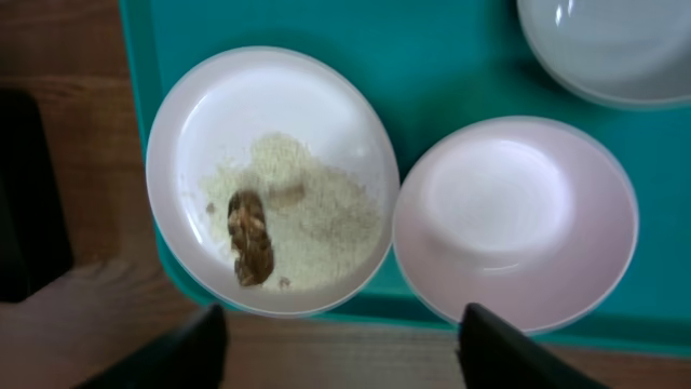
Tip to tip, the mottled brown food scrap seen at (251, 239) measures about 0.07 m.
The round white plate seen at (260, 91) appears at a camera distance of 0.24 m.
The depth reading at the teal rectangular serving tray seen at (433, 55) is 0.22 m.
